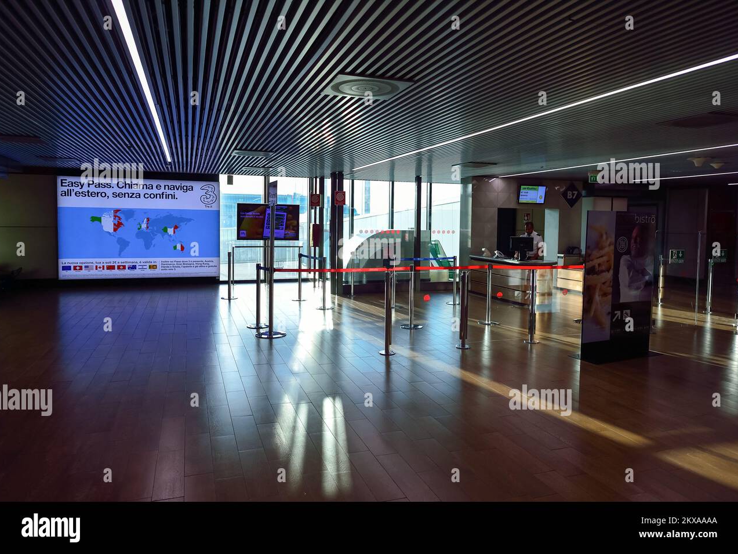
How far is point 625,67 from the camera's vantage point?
4.65 m

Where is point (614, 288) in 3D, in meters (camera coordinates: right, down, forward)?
(2.90, 0.14, 6.15)

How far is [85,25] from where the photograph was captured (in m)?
3.89

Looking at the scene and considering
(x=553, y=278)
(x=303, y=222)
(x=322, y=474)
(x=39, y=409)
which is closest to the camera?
(x=322, y=474)

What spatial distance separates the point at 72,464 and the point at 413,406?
2627 mm

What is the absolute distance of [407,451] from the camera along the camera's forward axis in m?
3.67

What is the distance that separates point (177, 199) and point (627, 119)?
11.2 meters

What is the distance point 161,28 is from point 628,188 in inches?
599

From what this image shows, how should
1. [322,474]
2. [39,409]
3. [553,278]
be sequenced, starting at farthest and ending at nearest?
1. [553,278]
2. [39,409]
3. [322,474]

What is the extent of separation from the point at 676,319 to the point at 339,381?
22.7 feet

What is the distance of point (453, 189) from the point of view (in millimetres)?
15092

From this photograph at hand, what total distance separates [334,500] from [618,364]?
4.46 m

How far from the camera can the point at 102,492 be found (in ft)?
10.0

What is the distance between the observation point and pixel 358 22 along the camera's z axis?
3.81m

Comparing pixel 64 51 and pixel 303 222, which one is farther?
pixel 303 222

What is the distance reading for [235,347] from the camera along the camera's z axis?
6857mm

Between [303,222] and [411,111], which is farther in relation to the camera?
[303,222]

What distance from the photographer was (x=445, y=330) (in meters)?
8.14

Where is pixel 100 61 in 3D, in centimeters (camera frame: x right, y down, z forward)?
(-245, -196, 472)

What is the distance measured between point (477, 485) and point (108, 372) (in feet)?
13.9

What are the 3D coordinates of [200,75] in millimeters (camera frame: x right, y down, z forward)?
(-1657, -1983, 5122)

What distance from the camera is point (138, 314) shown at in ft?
30.7

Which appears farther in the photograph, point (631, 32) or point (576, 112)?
point (576, 112)
